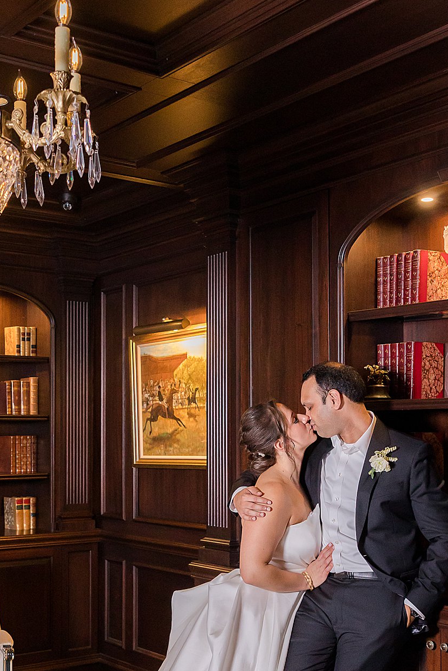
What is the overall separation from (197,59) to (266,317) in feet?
4.53

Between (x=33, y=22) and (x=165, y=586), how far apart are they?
3.49 metres

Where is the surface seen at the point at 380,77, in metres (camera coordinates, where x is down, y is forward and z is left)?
(-1.01, 3.53, -0.61)

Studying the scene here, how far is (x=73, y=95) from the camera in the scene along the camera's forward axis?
2.44 meters

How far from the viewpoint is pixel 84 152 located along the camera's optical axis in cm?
413

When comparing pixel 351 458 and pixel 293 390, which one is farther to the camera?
pixel 293 390

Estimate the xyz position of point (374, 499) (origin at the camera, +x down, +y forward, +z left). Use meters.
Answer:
(0.61, 3.20, -0.56)

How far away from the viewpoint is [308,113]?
3909mm

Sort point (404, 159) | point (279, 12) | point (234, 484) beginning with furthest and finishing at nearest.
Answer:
point (234, 484) → point (404, 159) → point (279, 12)

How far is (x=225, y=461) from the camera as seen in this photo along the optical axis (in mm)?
4570

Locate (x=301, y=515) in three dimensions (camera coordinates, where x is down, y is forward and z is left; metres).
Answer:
(0.74, 3.49, -0.31)

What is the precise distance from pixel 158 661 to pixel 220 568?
1320mm

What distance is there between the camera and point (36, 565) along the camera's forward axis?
5658 millimetres

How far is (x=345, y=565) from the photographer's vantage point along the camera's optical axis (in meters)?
3.28

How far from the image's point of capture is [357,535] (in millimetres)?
3224

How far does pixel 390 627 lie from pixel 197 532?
7.21 ft

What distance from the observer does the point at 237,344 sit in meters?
4.55

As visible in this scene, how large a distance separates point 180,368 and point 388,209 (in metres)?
2.04

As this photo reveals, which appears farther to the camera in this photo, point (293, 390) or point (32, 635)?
point (32, 635)

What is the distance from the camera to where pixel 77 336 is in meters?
6.21

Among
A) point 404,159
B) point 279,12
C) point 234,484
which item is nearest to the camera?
point 279,12

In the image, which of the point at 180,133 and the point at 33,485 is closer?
the point at 180,133

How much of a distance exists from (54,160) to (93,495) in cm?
390
